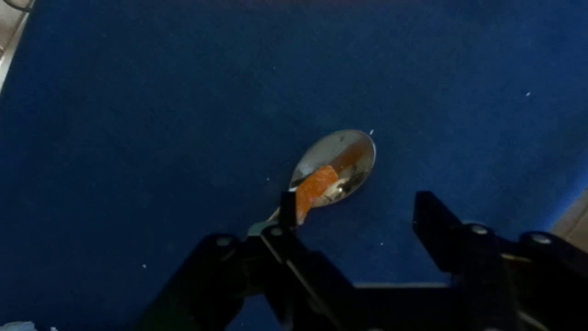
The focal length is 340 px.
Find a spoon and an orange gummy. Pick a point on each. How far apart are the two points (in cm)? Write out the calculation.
Spoon: pixel (343, 151), depth ≈ 19.0 cm
Orange gummy: pixel (321, 179), depth ≈ 18.1 cm
Offset across the image ≈ 2.1 cm
Depth offset = 19.0 - 18.1 = 0.9 cm
Straight-line distance = sqrt(offset across the image^2 + depth offset^2) = sqrt(2.1^2 + 0.9^2) = 2.3 cm
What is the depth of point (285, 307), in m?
0.106
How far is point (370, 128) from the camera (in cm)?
19.5
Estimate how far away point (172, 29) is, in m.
0.198
